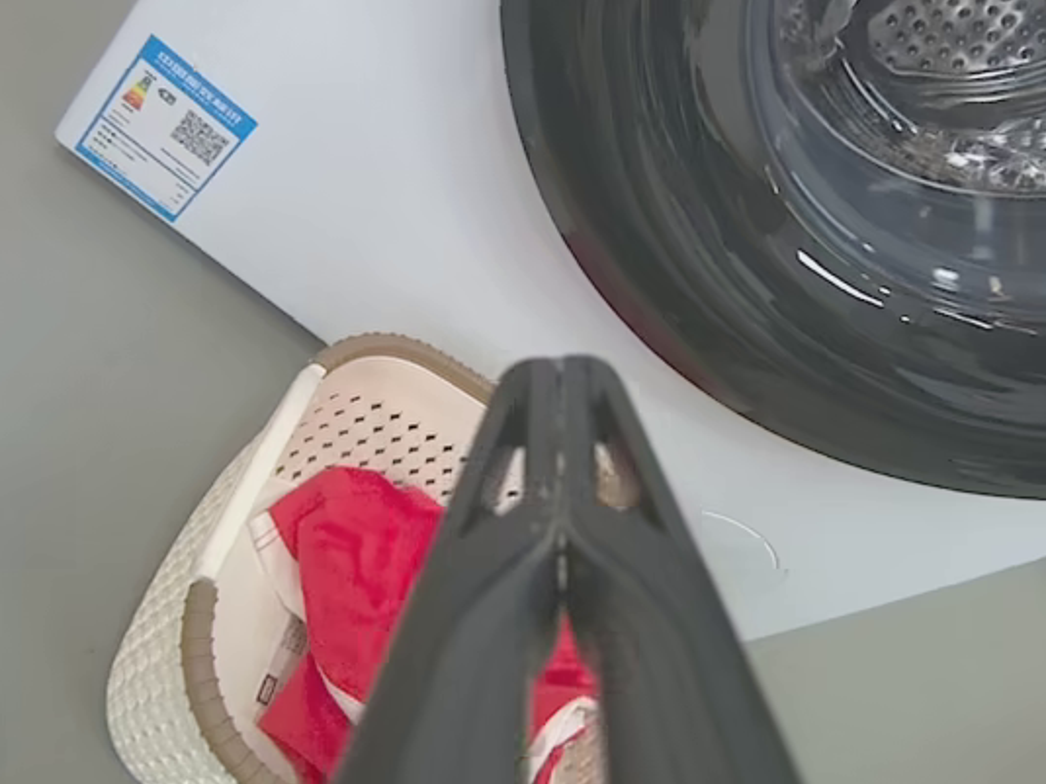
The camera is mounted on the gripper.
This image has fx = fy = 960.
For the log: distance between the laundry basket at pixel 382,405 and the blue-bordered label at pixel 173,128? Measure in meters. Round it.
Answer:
0.21
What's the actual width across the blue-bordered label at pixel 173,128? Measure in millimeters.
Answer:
73
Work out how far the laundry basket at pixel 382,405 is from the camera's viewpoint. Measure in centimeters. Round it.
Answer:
56
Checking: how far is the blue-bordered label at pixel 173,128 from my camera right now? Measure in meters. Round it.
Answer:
0.57
